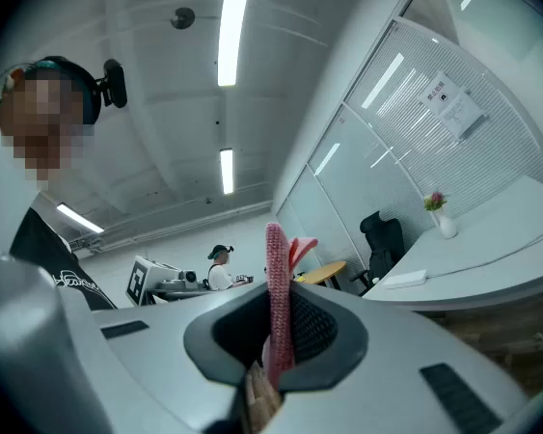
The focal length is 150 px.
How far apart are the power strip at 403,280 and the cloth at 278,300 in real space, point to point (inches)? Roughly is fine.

I'd say 32 inches.

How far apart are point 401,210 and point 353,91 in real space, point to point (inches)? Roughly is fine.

I'd say 59 inches.

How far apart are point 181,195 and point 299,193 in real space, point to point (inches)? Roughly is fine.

I'd say 130 inches.

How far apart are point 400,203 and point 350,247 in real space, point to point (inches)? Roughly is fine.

I'd say 44 inches.

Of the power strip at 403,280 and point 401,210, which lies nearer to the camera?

Looks like the power strip at 403,280.

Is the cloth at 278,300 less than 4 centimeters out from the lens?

No

